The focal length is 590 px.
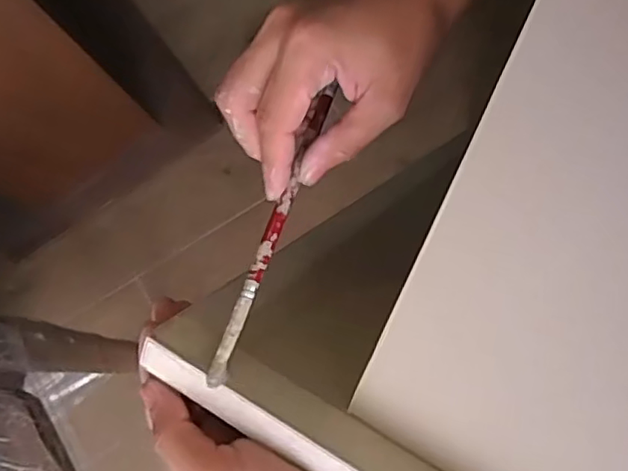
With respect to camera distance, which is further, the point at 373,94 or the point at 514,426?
the point at 373,94

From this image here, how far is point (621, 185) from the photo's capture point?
238mm

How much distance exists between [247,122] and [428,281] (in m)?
0.123

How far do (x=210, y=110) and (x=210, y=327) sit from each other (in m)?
0.739

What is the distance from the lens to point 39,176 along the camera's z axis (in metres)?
0.899

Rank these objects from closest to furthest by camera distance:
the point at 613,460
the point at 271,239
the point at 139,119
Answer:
1. the point at 613,460
2. the point at 271,239
3. the point at 139,119

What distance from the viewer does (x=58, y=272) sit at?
956 millimetres

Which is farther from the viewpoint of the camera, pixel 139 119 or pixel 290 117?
pixel 139 119

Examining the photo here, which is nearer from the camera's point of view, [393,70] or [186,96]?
[393,70]

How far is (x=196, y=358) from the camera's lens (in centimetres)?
31.2

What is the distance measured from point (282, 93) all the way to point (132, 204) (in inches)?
29.10

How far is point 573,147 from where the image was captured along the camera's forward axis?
0.243 m

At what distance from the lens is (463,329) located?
11.14 inches

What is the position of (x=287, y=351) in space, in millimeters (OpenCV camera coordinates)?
(-13, 63, 331)

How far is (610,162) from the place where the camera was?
0.237m

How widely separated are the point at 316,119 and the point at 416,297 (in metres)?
0.124

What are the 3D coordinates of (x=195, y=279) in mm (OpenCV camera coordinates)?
(-179, 66, 965)

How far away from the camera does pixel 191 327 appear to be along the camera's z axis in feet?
1.087

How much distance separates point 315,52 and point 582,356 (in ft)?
0.618

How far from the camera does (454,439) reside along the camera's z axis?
0.942 feet

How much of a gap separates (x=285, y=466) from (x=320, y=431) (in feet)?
0.074

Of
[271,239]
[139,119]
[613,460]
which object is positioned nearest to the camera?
[613,460]

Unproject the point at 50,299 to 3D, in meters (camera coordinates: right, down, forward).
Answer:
(-0.380, 0.091, 0.947)
